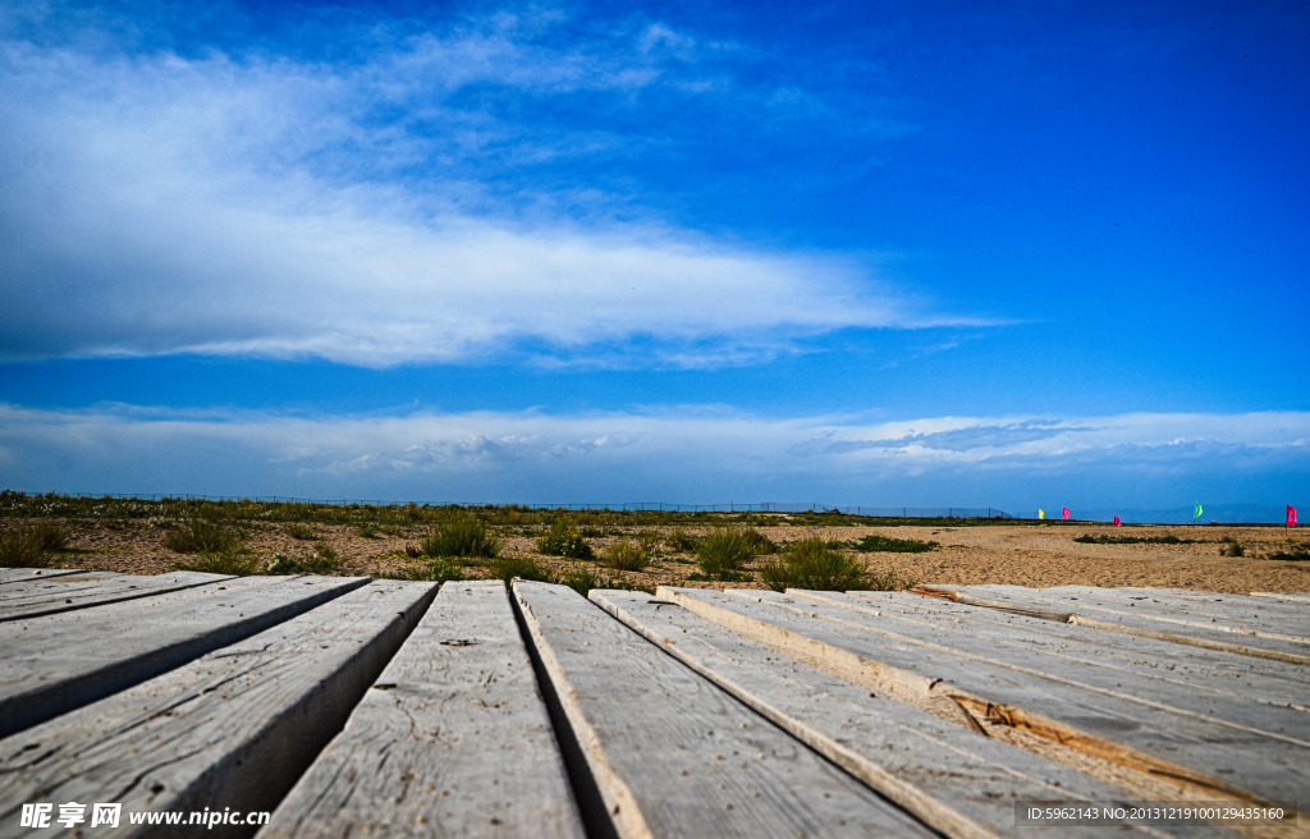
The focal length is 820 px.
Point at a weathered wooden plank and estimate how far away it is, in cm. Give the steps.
Location: (443, 739)
Edge pixels: (260, 837), (530, 666)
Size in pixels = √((530 − 260)² + (837 − 666)²) = 320 px
True size ≈ 20.3 cm
Depth = focal length × true size / size in pixels = 820 × 20.3 / 320 = 52.0 cm
